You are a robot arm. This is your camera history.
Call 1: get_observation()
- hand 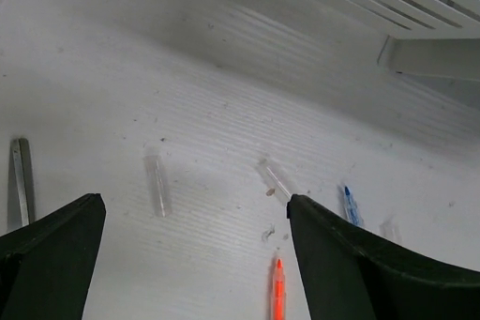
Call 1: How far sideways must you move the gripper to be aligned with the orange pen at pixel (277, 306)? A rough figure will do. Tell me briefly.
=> 50 mm right, approximately.
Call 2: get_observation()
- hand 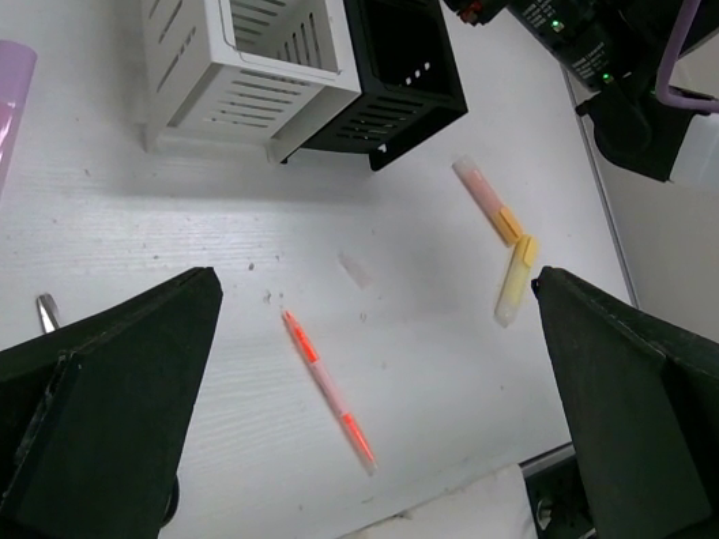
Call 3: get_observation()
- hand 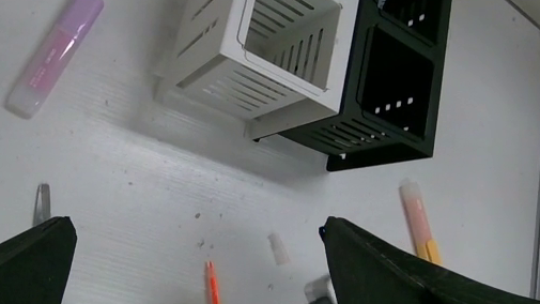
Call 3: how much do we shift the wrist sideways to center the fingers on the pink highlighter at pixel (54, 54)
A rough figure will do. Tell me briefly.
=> 124 mm left, roughly.
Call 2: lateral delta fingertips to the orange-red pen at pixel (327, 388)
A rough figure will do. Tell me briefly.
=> That's 50 mm left.
